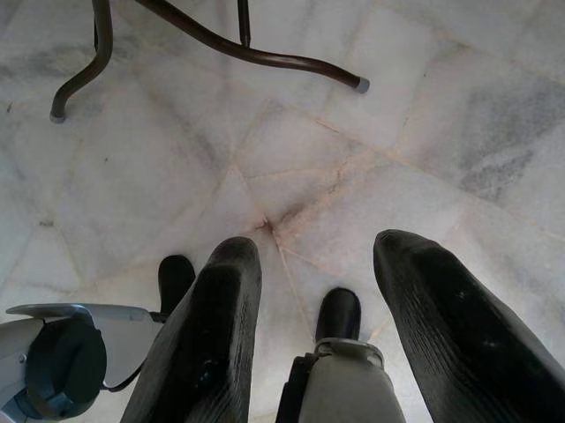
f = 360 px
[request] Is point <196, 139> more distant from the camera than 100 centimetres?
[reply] no
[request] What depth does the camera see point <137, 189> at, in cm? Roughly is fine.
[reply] Roughly 72 centimetres.
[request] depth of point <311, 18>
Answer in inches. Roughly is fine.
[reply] 28 inches or so.
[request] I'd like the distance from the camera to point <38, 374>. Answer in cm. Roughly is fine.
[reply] Point <38, 374> sits about 29 centimetres away.
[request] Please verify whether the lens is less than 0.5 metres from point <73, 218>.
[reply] no
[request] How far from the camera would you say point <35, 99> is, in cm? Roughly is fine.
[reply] Maybe 78 centimetres.
